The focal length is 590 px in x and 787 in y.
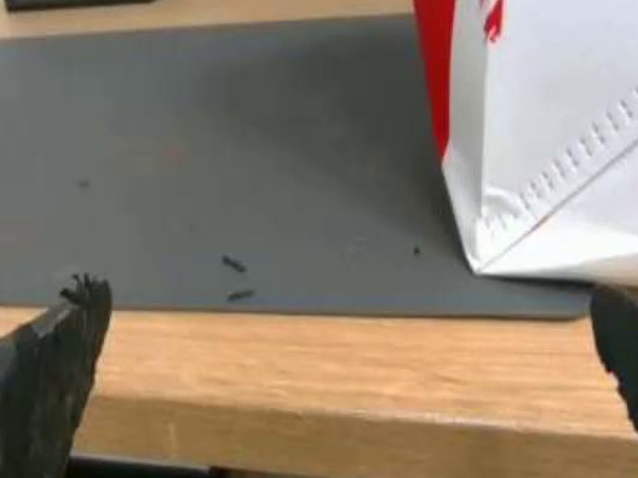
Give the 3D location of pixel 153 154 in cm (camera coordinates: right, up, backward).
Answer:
(-10.6, 4.0, -37.7)

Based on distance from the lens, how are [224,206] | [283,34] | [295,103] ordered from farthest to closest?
[283,34] > [295,103] > [224,206]

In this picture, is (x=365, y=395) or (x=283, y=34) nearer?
(x=365, y=395)

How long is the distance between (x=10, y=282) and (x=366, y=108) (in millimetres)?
233

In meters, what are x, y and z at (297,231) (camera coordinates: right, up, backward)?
(-0.011, 0.002, -0.294)

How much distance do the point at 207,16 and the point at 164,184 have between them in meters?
0.338

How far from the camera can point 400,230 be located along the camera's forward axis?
0.286 m

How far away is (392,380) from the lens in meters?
0.217

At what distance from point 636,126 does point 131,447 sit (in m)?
0.213

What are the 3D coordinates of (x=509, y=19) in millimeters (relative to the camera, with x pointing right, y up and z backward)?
(69, 59, -218)

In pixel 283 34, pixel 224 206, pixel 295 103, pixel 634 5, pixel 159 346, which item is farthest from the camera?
pixel 283 34

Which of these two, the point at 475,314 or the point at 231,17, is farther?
the point at 231,17

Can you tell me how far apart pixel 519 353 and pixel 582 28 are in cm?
9.0

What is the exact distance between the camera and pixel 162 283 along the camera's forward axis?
0.270 m

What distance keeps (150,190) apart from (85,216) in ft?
0.123

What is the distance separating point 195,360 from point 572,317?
151 mm

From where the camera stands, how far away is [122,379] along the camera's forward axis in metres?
0.231

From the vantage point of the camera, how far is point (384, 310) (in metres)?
0.245

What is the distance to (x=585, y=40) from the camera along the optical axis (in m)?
0.209

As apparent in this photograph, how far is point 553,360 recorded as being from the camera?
8.60 inches

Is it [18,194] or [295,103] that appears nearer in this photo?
[18,194]

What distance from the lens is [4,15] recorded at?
75.5 centimetres

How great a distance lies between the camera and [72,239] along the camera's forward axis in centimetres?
30.6
